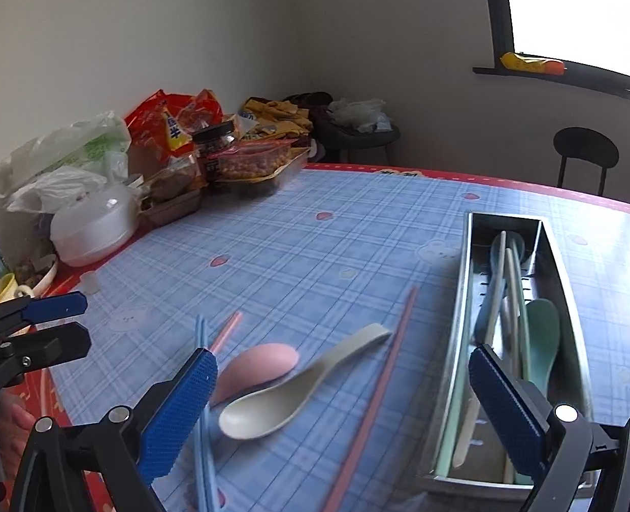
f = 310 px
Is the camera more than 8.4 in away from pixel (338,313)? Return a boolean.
true
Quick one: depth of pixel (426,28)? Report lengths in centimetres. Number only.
91.0
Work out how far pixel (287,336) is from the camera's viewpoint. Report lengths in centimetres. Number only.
26.4
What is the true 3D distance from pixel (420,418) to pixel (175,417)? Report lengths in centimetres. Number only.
15.8
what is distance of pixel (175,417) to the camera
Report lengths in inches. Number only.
3.1
